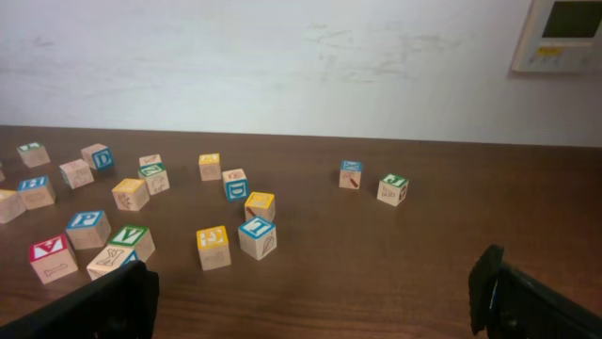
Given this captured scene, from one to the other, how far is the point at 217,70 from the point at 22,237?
396 millimetres

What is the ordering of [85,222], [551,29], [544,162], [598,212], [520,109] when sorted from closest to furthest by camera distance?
[85,222] → [598,212] → [551,29] → [544,162] → [520,109]

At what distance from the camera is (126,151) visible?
569 millimetres

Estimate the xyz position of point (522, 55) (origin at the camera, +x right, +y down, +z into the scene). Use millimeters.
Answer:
(386, -195, 520)

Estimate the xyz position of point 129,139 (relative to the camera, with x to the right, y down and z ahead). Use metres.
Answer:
(-0.344, -0.058, 0.617)

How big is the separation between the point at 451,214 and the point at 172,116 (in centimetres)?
55.4

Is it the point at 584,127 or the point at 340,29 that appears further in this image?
the point at 584,127

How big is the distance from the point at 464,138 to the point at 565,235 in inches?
11.22

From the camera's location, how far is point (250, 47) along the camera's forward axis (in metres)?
0.565

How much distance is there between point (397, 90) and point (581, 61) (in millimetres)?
304

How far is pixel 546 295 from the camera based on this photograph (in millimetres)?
68

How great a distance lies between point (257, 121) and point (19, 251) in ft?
1.376

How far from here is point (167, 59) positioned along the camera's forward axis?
0.587 m

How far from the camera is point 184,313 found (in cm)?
27.8

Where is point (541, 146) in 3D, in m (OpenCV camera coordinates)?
(0.486, -0.044, 0.604)

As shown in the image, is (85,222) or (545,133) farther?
(545,133)

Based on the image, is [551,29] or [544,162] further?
[544,162]

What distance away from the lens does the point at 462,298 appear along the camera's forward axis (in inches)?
11.53

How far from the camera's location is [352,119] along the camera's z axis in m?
0.618

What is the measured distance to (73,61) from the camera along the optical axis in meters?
0.602

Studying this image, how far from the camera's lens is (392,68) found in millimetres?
564

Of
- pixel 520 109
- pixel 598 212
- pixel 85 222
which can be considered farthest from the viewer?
pixel 520 109

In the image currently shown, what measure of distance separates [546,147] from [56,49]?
3.230ft
